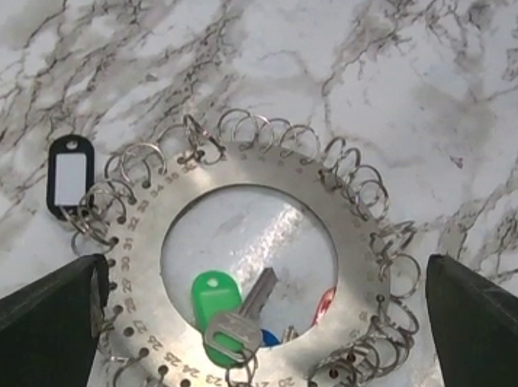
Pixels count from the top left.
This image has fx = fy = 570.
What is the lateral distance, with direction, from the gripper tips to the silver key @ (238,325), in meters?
0.017m to the left.

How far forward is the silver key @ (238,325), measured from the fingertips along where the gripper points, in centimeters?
4.1cm.

